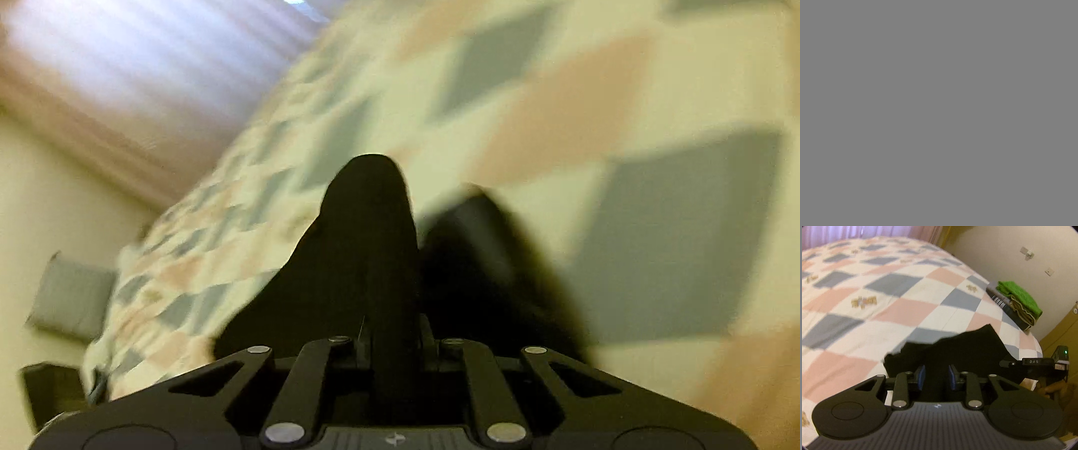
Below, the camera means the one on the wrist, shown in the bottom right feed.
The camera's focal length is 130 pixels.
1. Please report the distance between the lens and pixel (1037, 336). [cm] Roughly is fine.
124 cm
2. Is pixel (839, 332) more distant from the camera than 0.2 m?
Yes
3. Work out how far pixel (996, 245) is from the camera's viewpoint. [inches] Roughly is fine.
48 in
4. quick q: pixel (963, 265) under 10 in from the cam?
No
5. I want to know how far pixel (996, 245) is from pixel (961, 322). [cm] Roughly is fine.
156 cm
